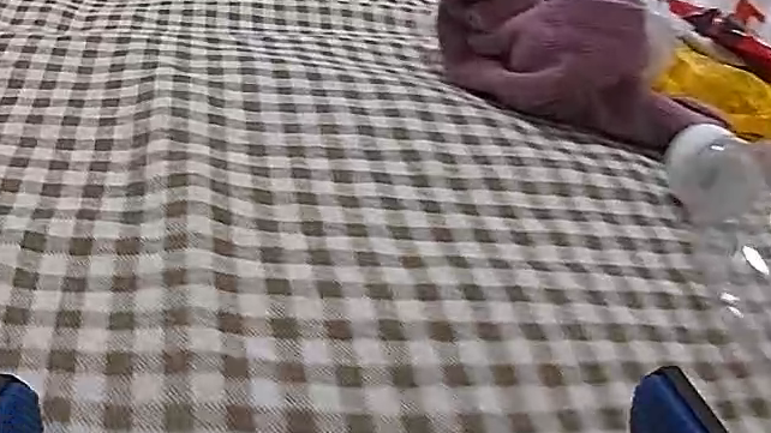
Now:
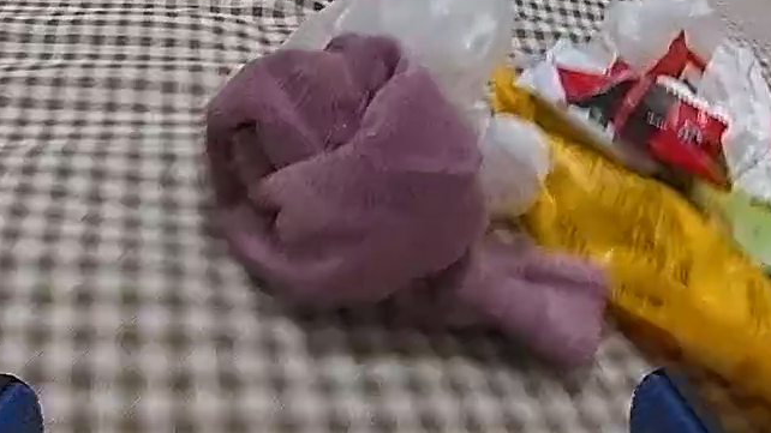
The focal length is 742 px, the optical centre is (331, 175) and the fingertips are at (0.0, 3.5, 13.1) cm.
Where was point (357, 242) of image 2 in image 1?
[577, 51]
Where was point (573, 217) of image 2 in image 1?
[690, 90]
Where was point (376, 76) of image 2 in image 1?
out of view
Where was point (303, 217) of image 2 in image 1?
[537, 37]
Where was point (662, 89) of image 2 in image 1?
[738, 18]
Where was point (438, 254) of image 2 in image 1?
[628, 64]
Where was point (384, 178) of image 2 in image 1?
[593, 10]
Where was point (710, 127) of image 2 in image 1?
out of view
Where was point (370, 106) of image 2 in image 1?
out of view
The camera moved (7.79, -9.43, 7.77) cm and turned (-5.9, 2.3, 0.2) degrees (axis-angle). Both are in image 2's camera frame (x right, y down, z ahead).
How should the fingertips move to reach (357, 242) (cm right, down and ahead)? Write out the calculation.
Same point in image 1: (577, 51)
Lens distortion: small
With the camera's turn undone = (577, 51) rotated by (5.9, -2.3, -0.2) degrees = (549, -28)
Disparity in y = -28 - 242 = -270 px
Pixels from centre = -28 - 175 = -203 px
Depth = (focal length · move down - pixels from centre · move ahead) / disparity = (742 · (-9.43) - (-203) · 7.77) / (-270) = (-6997.06 - (-1577.31)) / (-270) = -5419.75 / (-270) = 20.1 cm
Right of the camera = (x - centre x) · depth / focal length = (357 - 331) · 20.1 / 742 = 0.7 cm
Down from the camera = (y - centre y) · depth / focal length = (242 - 175) · 20.1 / 742 = 1.8 cm
Offset = (right, down, depth) - fingertips = (0.7, 1.8, 20.1) - (0.0, 3.5, 13.1) = (0.7, -1.7, 7.0) cm
Would closing now pinch that exact spot? no
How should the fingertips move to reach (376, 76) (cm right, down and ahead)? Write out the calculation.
Same point in image 1: out of view, so can't triangulate
Estimated depth ≈ 20.7 cm
Right of the camera = (x - centre x) · depth / focal length = (376 - 331) · 20.7 / 742 = 1.3 cm
Down from the camera = (y - centre y) · depth / focal length = (76 - 175) · 20.7 / 742 = -2.8 cm
Offset = (right, down, depth) - fingertips = (1.3, -2.8, 20.7) - (0.0, 3.5, 13.1) = (1.3, -6.3, 7.6) cm
Would closing now pinch that exact spot? no
